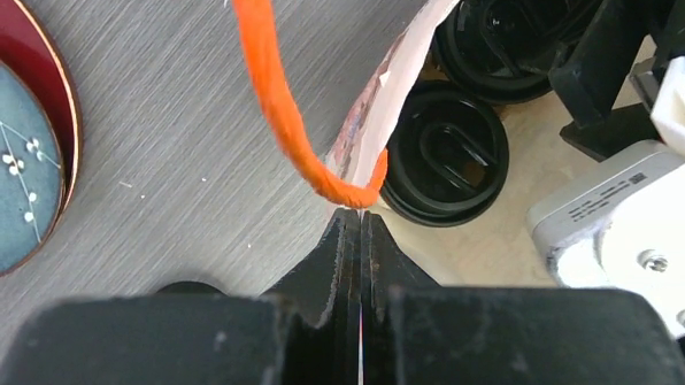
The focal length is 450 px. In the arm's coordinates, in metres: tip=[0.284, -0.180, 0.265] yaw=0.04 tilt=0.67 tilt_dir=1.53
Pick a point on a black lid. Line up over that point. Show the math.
Black lid: pixel (440, 148)
Where the gripper would land: (342, 124)
Gap right in the picture ≈ 0.077 m
Gap up in the picture ≈ -0.015 m
Picture right, in the arm's axes = (cos(yaw), sin(yaw)) = (cos(0.04), sin(0.04)) = (0.999, 0.040)
Picture up, in the arm's axes = (-sin(yaw), cos(yaw)) = (-0.040, 0.999)
Move = gap right × picture right + gap up × picture up = 0.077 × (0.999, 0.040) + (-0.015) × (-0.040, 0.999) = (0.078, -0.012) m
Goal = tip + move = (0.284, -0.180) + (0.078, -0.012) = (0.362, -0.192) m
Distance to move = √(0.078² + (-0.012)²) = 0.079 m
Lined up to begin with (within 0.02 m)? 0.079 ≥ 0.02, so no
